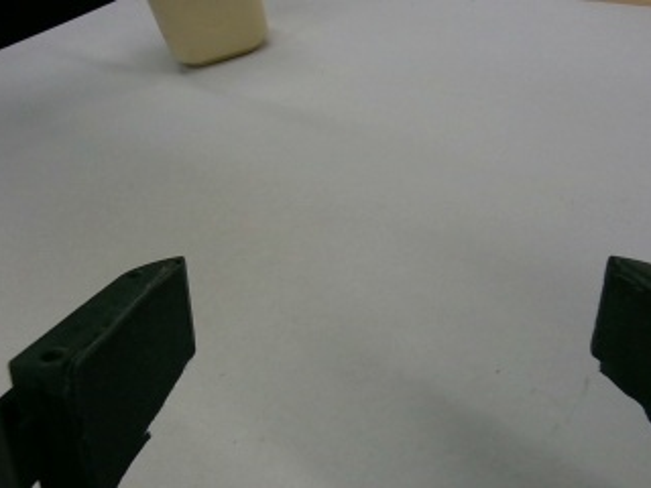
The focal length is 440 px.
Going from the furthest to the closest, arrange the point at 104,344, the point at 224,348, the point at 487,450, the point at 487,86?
1. the point at 487,86
2. the point at 224,348
3. the point at 487,450
4. the point at 104,344

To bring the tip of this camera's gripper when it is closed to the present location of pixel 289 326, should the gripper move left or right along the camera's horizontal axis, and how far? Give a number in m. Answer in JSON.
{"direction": "left", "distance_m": 0.029}

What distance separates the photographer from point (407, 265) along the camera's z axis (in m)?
0.182

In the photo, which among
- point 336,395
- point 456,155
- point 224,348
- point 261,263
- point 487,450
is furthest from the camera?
point 456,155

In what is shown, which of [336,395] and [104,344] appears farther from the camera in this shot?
[336,395]

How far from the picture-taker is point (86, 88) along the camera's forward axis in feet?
1.245

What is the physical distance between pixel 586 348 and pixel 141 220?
21.2 cm

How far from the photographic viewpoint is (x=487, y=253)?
179 mm

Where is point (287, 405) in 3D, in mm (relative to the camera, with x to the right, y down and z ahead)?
(-12, 55, 150)

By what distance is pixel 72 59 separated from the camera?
1.425ft

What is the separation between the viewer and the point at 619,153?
0.205m

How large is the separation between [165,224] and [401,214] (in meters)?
0.120

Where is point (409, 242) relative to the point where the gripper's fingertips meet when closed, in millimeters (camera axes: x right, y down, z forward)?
(21, -7, 80)

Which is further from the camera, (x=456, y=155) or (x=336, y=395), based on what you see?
(x=456, y=155)

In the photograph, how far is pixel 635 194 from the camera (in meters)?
0.186

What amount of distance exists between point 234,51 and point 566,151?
0.267 metres

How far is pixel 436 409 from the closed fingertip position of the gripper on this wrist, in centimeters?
5.8

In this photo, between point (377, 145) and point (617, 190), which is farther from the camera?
point (377, 145)

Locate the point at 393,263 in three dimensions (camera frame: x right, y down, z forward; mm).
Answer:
(29, 8, 185)

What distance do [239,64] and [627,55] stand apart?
277 mm

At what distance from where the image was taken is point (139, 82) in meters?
0.367

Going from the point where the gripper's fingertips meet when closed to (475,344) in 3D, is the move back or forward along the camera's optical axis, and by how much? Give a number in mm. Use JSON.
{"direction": "forward", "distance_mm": 41}

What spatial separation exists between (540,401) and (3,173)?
1.103 ft

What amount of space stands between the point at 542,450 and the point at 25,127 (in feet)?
1.282

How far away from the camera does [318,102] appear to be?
0.960 ft

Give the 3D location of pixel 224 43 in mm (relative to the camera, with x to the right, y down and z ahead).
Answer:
(-79, -159, 354)

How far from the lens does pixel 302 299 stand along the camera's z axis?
0.593 feet
